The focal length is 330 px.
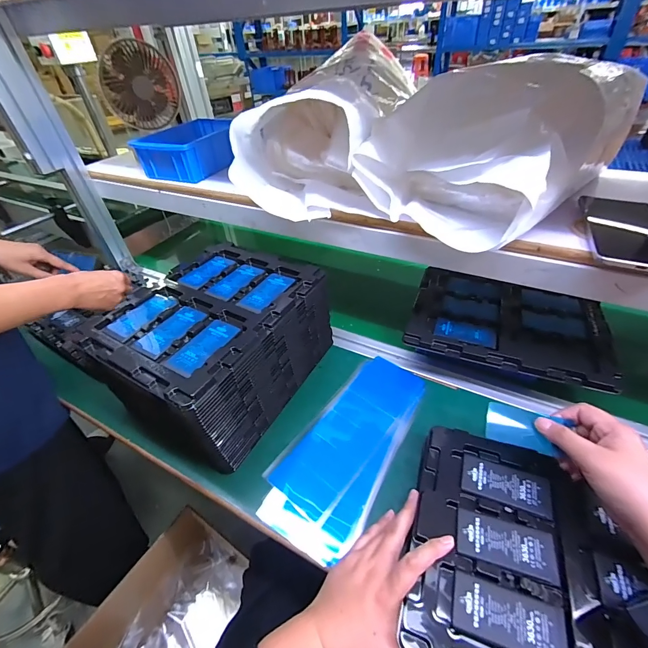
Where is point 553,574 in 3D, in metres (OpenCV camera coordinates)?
(0.213, 0.232, 0.311)

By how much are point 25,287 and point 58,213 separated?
0.57m

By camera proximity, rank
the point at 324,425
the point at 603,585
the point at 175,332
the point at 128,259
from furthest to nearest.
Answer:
1. the point at 128,259
2. the point at 324,425
3. the point at 175,332
4. the point at 603,585

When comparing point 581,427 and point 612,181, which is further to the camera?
point 612,181

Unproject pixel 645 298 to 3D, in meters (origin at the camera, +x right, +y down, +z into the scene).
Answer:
(0.353, -0.028, 0.367)

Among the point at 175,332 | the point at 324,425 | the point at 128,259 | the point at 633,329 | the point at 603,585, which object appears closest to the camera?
the point at 603,585

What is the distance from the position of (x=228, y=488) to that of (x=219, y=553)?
608mm

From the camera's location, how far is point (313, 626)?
1.018 ft

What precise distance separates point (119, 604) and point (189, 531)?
0.619 feet

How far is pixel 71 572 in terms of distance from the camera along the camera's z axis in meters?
0.69

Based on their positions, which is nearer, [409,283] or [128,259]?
[409,283]

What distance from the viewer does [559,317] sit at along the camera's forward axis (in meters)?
0.54

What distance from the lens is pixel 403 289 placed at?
0.74 metres

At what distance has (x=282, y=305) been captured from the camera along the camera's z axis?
447 millimetres

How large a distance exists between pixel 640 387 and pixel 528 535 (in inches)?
27.90

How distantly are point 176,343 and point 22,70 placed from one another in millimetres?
602

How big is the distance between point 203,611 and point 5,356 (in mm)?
808

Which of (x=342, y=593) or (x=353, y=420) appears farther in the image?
(x=353, y=420)

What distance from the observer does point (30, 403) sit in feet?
1.66

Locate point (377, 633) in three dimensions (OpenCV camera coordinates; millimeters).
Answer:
(48, 275, 298)

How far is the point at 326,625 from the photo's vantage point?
0.31 metres

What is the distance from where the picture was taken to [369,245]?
1.594 ft

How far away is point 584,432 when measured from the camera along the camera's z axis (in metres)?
0.35
